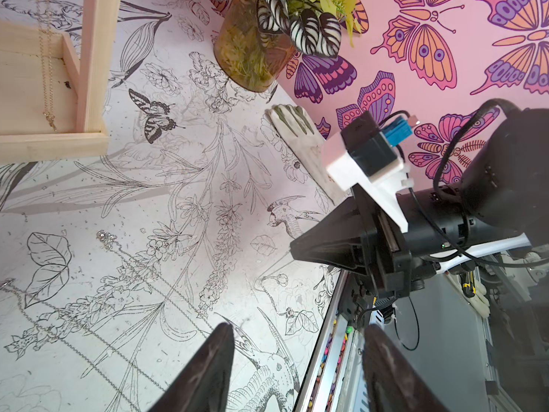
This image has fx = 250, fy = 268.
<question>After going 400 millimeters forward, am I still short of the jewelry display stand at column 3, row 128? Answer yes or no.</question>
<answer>no</answer>
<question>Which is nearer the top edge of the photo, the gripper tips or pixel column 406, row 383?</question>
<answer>the gripper tips</answer>
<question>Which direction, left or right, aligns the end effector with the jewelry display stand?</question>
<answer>left</answer>
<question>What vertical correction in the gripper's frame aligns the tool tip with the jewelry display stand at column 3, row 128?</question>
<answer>up by 28 millimeters</answer>
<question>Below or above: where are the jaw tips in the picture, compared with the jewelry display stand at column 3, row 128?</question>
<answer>below</answer>
